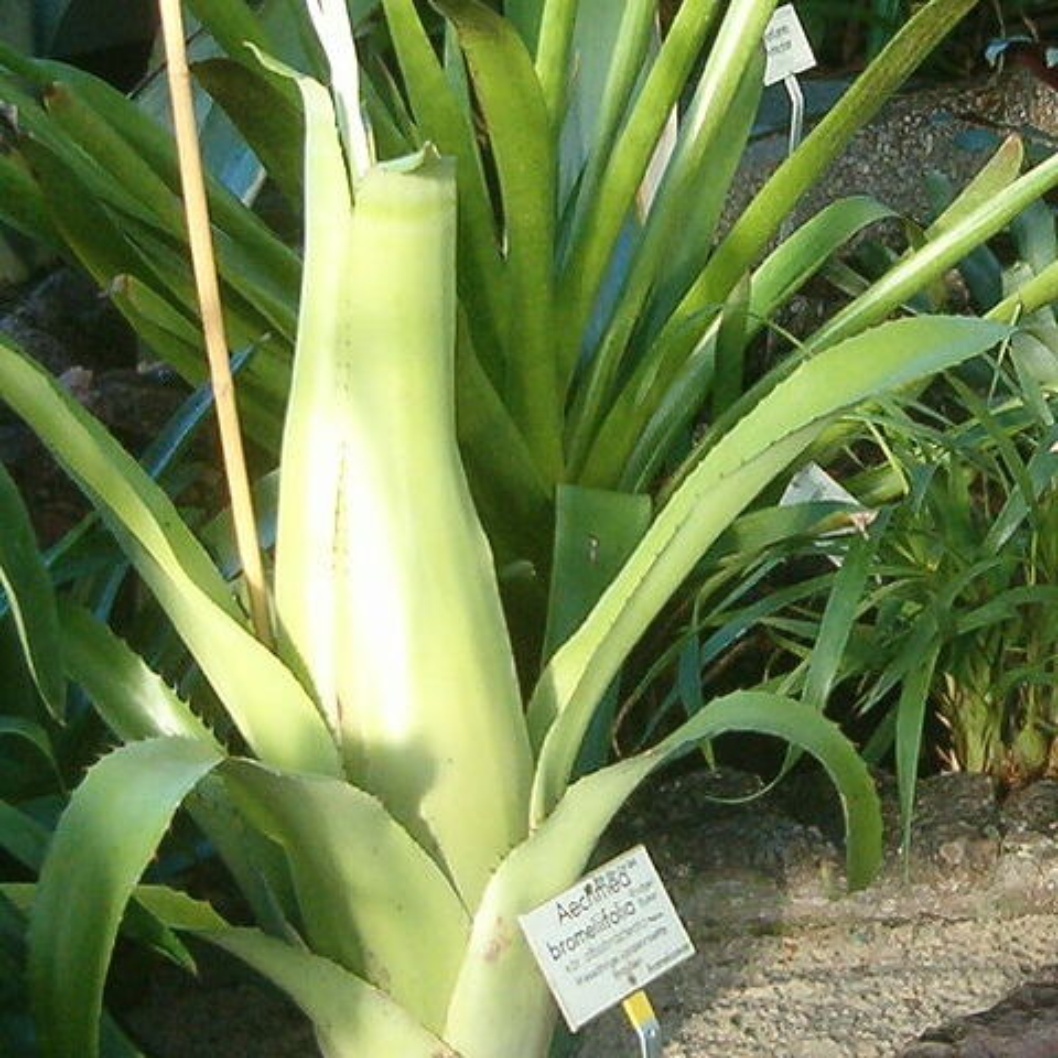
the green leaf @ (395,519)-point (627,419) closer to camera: The green leaf @ (395,519).
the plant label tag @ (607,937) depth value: 1.93 metres.
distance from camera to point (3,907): 1.91 metres.
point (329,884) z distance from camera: 1.91 metres.
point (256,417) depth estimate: 2.41 metres.
